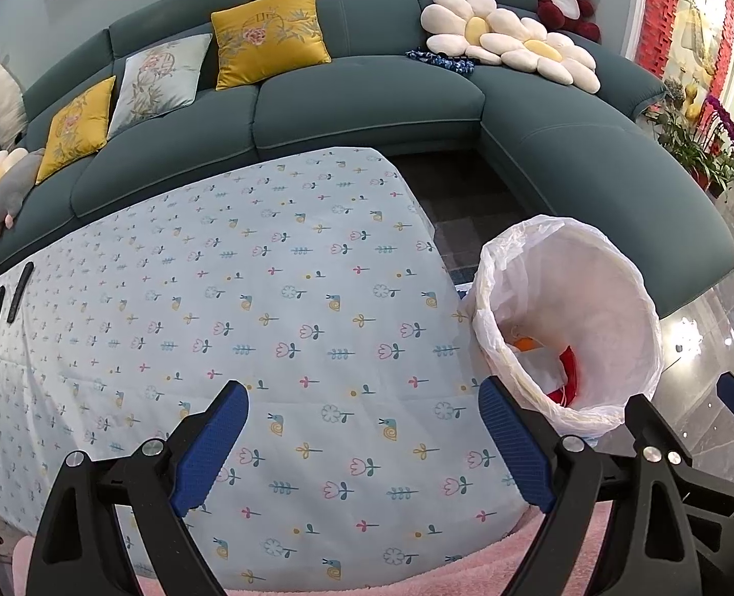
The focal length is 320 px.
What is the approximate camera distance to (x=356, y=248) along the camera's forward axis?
0.362m

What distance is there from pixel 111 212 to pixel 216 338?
33.53 inches

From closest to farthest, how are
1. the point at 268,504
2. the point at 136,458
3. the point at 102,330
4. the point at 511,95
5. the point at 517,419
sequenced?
the point at 136,458 < the point at 517,419 < the point at 268,504 < the point at 102,330 < the point at 511,95

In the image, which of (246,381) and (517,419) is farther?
(246,381)

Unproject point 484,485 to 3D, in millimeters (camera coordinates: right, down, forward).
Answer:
(99, 158, 217)

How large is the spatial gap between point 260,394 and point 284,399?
0.081ft

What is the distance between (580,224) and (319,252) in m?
0.331

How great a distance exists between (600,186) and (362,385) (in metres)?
0.623

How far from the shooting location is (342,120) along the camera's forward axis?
764mm

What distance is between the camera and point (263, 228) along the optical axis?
38.9 centimetres

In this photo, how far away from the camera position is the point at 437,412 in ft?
0.842

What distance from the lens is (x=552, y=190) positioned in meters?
0.595

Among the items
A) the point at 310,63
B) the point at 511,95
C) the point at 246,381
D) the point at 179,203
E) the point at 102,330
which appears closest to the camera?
the point at 246,381

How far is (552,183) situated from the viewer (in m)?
0.591

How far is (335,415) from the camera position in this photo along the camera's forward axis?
25.9 centimetres

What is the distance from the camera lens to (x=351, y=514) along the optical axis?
0.211m

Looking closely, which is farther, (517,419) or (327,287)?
(327,287)

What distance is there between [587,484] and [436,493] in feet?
0.653

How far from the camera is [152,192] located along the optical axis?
750 millimetres

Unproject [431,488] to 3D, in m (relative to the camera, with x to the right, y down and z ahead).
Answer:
(0.053, 0.156, 0.220)

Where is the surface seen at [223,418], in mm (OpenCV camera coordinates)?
(-48, 41, 94)

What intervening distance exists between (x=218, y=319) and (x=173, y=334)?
6.1 cm

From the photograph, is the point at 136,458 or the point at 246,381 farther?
the point at 246,381
